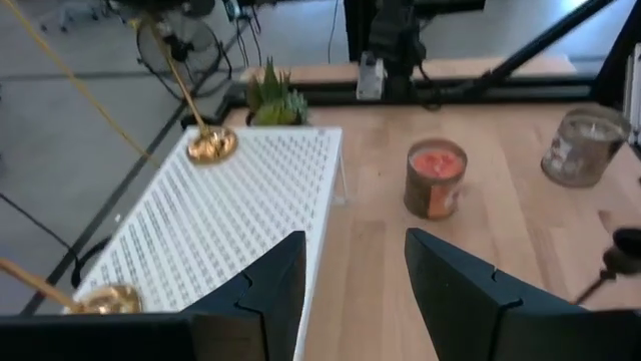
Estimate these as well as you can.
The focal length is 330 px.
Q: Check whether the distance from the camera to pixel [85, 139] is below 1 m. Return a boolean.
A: False
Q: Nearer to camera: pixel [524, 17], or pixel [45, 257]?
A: Pixel [45, 257].
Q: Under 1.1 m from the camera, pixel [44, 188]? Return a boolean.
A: False
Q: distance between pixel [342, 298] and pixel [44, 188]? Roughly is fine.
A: 2.4 m.
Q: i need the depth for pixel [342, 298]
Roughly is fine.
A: 0.4 m.
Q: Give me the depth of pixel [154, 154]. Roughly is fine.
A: 2.1 m.
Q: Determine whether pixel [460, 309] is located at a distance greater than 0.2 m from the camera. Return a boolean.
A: False
